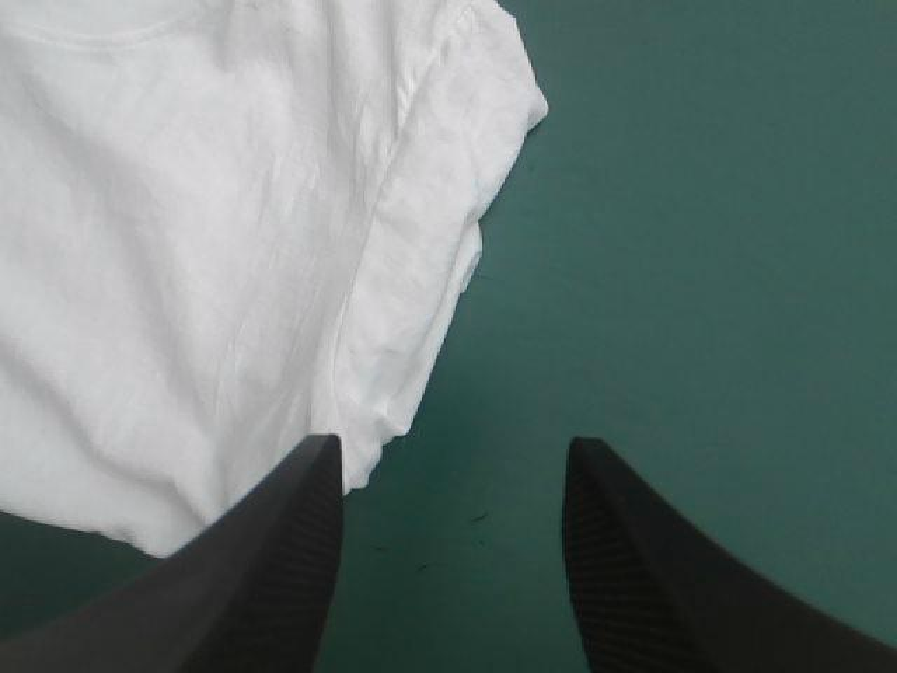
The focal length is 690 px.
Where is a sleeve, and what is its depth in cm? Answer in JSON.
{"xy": [474, 104], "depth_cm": 28.7}
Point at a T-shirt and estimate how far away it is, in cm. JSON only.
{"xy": [247, 185], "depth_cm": 29.7}
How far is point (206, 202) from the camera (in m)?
0.295
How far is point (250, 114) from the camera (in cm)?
30.0
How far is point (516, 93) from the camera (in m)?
0.289
